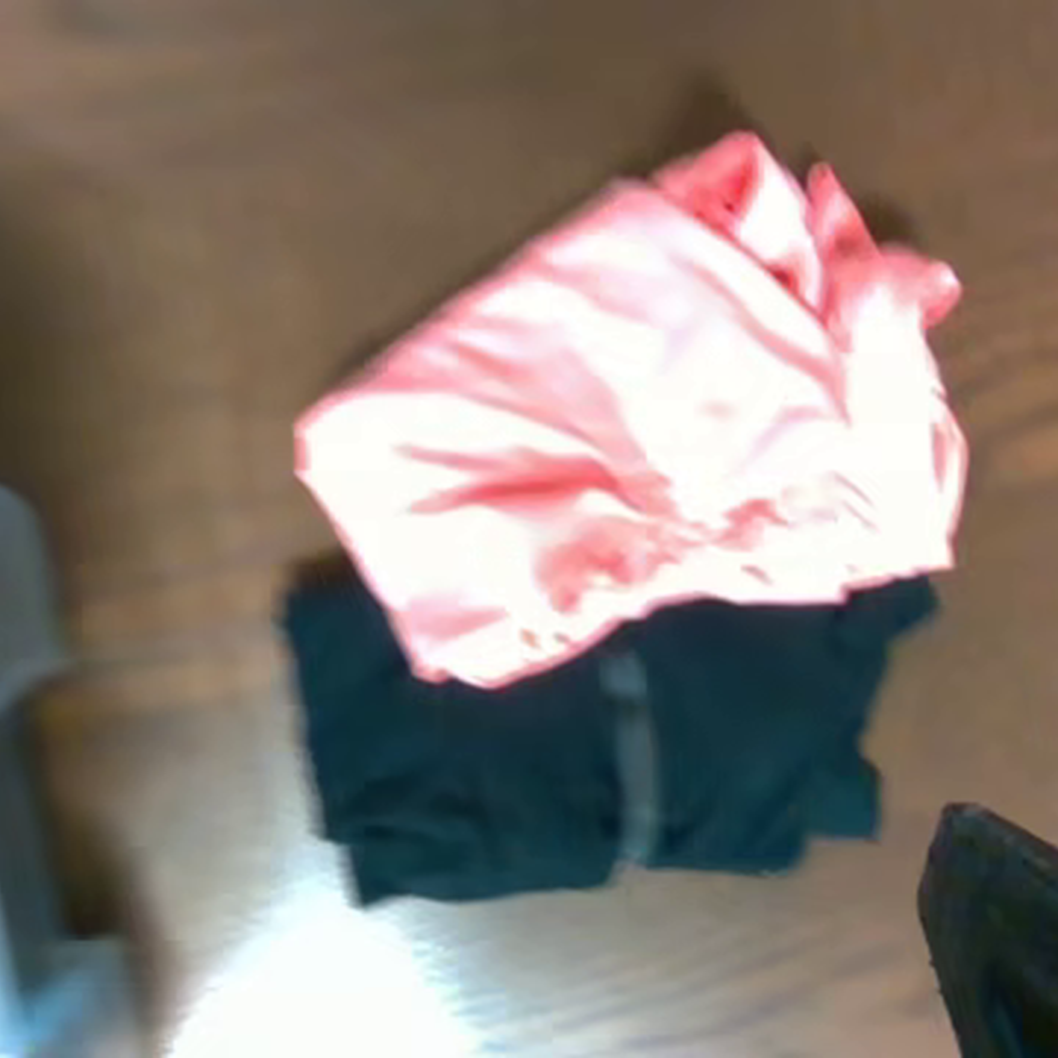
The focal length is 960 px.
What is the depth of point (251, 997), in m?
0.352
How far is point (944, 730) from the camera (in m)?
0.351
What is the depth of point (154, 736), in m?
0.352
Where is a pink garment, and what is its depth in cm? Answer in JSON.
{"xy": [650, 430], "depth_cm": 29.9}
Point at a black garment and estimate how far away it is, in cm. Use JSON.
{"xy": [489, 789], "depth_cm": 31.4}
